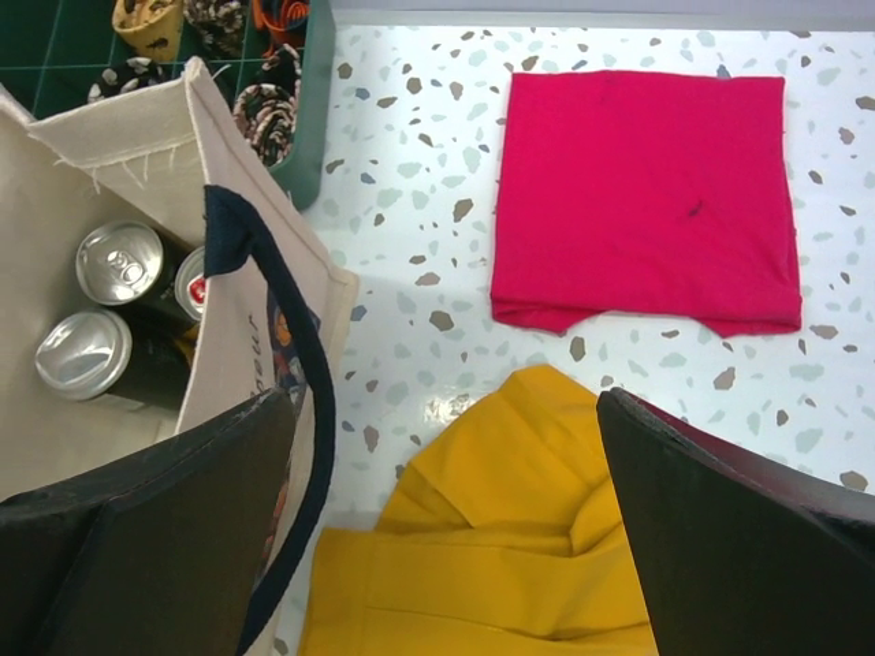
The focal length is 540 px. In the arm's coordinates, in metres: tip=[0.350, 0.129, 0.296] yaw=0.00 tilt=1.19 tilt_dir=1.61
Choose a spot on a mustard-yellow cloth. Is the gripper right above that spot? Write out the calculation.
Mustard-yellow cloth: at (496, 554)
Where the gripper would land: (478, 469)
Error right in the picture ≈ 0.012 m
Error up in the picture ≈ -0.056 m
Picture right, in the arm's axes = (cos(yaw), sin(yaw)) = (cos(0.00), sin(0.00)) = (1.000, 0.000)
Picture up, in the arm's axes = (-sin(yaw), cos(yaw)) = (0.000, 1.000)
Move = error right × picture right + error up × picture up = 0.012 × (1.000, 0.000) + (-0.056) × (0.000, 1.000) = (0.012, -0.056) m
New position = tip + move = (0.350, 0.129) + (0.012, -0.056) = (0.362, 0.073) m
Distance to move = √(0.012² + (-0.056)²) = 0.057 m
Lined up (within 0.02 m)? 0.057 ≥ 0.02, so no
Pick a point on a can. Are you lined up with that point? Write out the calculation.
Can: at (96, 354)
Where the gripper would land: (478, 469)
Error right in the picture ≈ -0.210 m
Error up in the picture ≈ 0.055 m
Picture right, in the arm's axes = (cos(yaw), sin(yaw)) = (cos(0.00), sin(0.00)) = (1.000, 0.000)
Picture up, in the arm's axes = (-sin(yaw), cos(yaw)) = (0.000, 1.000)
Move = error right × picture right + error up × picture up = -0.210 × (1.000, 0.000) + 0.055 × (0.000, 1.000) = (-0.210, 0.055) m
New position = tip + move = (0.350, 0.129) + (-0.210, 0.055) = (0.140, 0.184) m
Distance to move = √((-0.210)² + 0.055²) = 0.217 m
Lined up (within 0.02 m)? 0.217 ≥ 0.02, so no
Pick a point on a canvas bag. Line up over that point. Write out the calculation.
Canvas bag: at (153, 144)
Where the gripper would land: (478, 469)
Error right in the picture ≈ -0.133 m
Error up in the picture ≈ 0.126 m
Picture right, in the arm's axes = (cos(yaw), sin(yaw)) = (cos(0.00), sin(0.00)) = (1.000, 0.000)
Picture up, in the arm's axes = (-sin(yaw), cos(yaw)) = (0.000, 1.000)
Move = error right × picture right + error up × picture up = -0.133 × (1.000, 0.000) + 0.126 × (0.000, 1.000) = (-0.133, 0.126) m
New position = tip + move = (0.350, 0.129) + (-0.133, 0.126) = (0.217, 0.255) m
Distance to move = √((-0.133)² + 0.126²) = 0.183 m
Lined up before the move (within 0.02 m)? 0.183 ≥ 0.02, so no
